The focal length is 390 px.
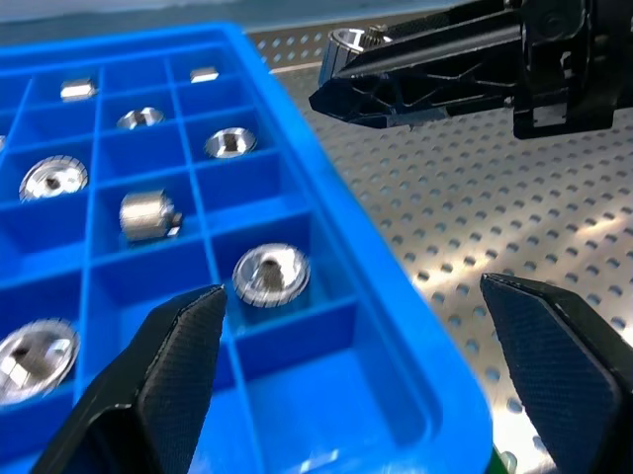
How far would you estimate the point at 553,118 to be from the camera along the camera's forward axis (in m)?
0.12

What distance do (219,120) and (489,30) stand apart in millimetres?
173

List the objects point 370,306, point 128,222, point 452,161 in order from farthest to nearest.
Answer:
point 452,161, point 128,222, point 370,306

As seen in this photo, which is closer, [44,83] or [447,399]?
[447,399]

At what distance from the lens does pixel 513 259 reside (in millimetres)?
231

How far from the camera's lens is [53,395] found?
0.13 metres

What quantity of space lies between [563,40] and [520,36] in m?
0.01

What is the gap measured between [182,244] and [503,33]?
0.473 ft

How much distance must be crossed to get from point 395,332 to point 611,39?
104 millimetres

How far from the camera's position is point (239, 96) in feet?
0.93

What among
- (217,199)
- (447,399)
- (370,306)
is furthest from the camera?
(217,199)

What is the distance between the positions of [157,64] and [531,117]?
27.1 centimetres

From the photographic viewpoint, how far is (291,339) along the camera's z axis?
0.503 ft

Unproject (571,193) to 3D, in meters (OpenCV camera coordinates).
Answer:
(0.179, -0.033, 0.272)

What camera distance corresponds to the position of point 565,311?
74 mm

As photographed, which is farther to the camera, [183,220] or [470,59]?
[183,220]

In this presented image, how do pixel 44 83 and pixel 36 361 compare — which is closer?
pixel 36 361

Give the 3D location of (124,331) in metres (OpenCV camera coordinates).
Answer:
(-0.086, 0.041, 0.172)

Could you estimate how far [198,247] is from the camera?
17.7 centimetres

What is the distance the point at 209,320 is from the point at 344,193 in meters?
0.09

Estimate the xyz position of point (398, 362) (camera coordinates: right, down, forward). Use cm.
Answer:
(2.7, 4.0, 12.8)

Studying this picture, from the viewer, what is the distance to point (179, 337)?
0.243 ft

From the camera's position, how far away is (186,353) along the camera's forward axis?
0.08 metres
